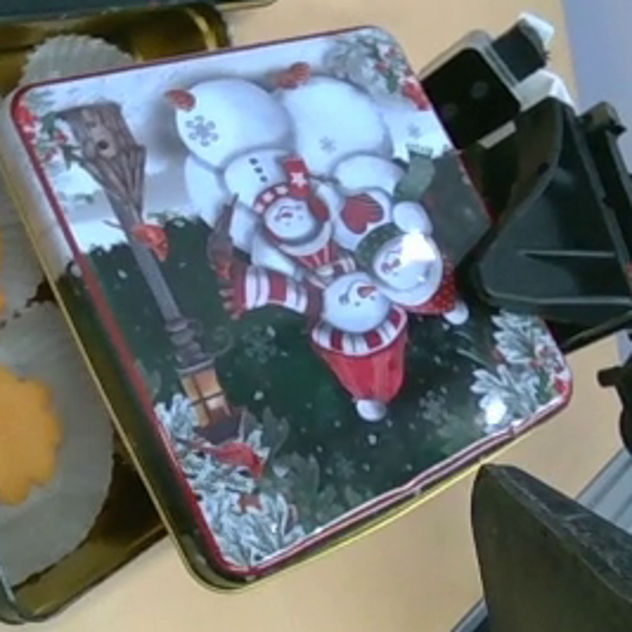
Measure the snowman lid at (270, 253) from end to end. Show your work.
Real size ~ 16.5 cm
Edges: (173, 59), (399, 510)
Size in pixels = sqrt((399 - 173)**2 + (510 - 59)**2) = 504 px
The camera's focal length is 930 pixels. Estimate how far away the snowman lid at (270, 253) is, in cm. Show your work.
Distance from the camera = focal length * real size / size in pixels = 930 * 16.5 / 504 = 30.4 cm
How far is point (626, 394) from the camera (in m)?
0.449
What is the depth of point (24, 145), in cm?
27.1
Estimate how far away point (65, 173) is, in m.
0.274
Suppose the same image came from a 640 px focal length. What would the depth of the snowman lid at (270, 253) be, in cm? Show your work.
Distance from the camera = focal length * real size / size in pixels = 640 * 16.5 / 504 = 21.0 cm
